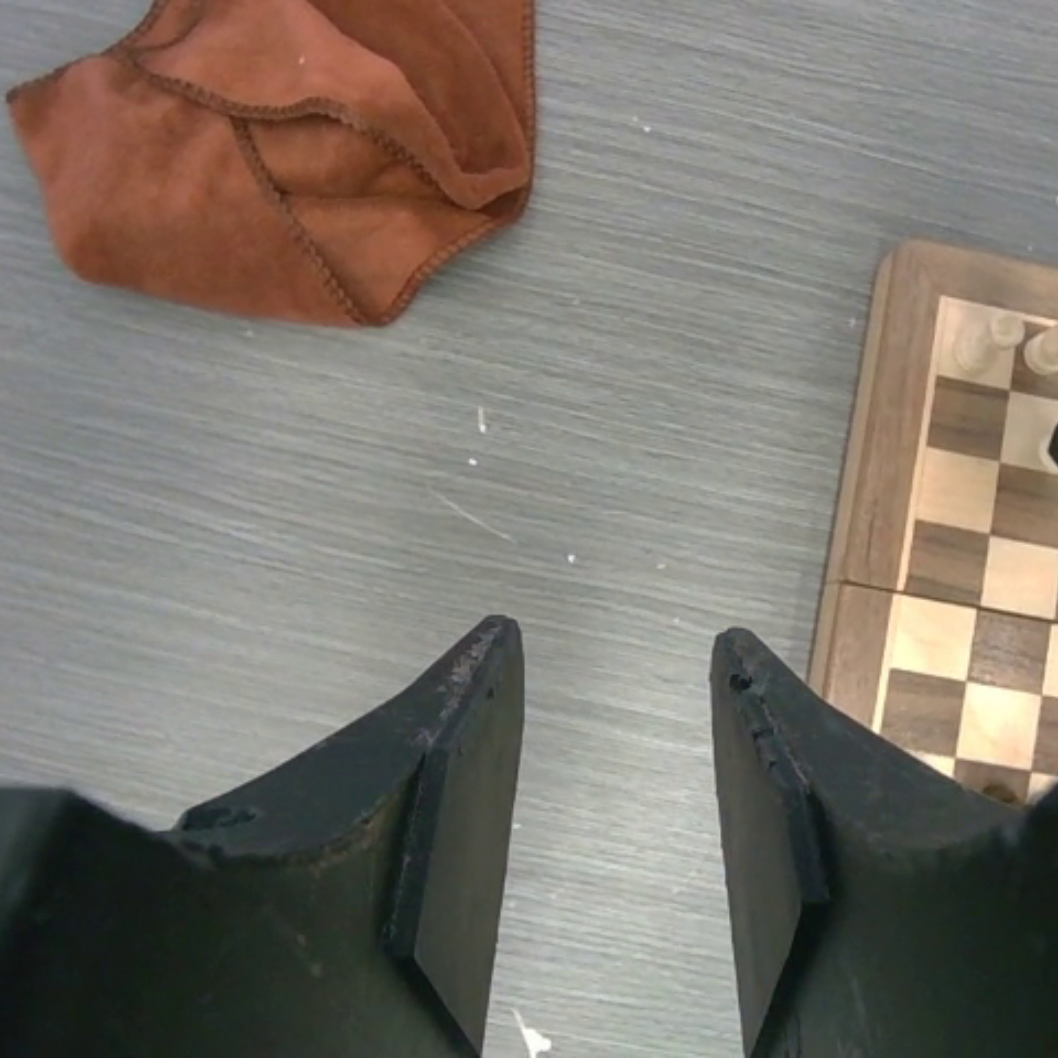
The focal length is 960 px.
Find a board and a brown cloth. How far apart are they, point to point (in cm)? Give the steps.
Board: at (1039, 660), depth ≈ 37.1 cm
Brown cloth: at (281, 153), depth ≈ 35.3 cm
Offset in the image plane ≈ 34.8 cm
Depth offset = 37.1 − 35.3 = 1.8 cm
Total distance = √(offset in the image plane² + depth offset²) = √(34.8² + 1.8²) = 34.8 cm
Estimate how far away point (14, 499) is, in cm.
37.5
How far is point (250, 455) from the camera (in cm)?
38.3
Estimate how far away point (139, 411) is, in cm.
38.2
